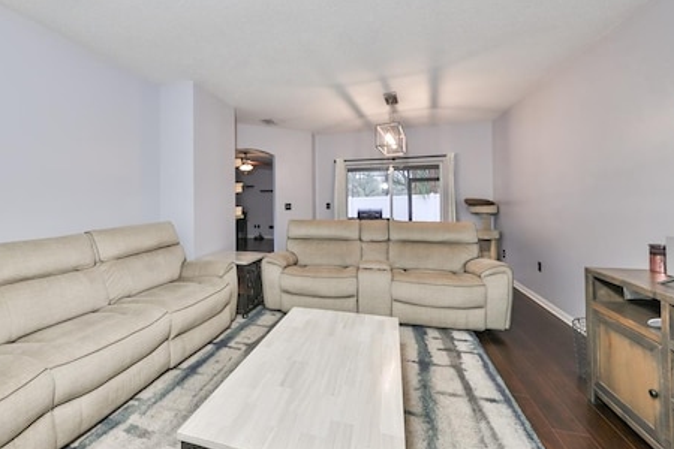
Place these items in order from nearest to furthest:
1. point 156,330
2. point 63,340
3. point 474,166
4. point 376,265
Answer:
point 63,340, point 156,330, point 376,265, point 474,166

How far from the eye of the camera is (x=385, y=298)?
3.26 m

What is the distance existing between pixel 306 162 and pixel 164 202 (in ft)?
10.4

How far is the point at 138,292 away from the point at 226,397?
5.27 ft

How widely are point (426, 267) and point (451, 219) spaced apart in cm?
267

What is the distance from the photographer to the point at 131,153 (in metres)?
2.96

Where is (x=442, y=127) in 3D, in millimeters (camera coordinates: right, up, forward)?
(1799, 1765, 6074)

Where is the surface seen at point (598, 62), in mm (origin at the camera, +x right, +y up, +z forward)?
(2030, 1320, 2869)

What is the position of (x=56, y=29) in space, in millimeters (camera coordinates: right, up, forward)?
(-2124, 1480, 2041)

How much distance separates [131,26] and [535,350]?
3.91 meters

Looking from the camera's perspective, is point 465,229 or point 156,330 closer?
point 156,330

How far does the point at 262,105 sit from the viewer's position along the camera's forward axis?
4.18 meters

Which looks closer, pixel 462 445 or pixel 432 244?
pixel 462 445

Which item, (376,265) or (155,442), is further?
(376,265)

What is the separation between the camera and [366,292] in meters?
3.29

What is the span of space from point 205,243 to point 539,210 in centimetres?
380

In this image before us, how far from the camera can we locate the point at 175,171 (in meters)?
3.36

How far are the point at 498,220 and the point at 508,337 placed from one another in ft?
10.2

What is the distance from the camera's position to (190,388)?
79.0 inches

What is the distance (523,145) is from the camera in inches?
179

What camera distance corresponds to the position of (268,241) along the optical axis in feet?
31.9

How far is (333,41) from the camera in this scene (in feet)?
8.32

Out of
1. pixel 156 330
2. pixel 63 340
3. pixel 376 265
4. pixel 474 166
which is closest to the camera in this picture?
pixel 63 340
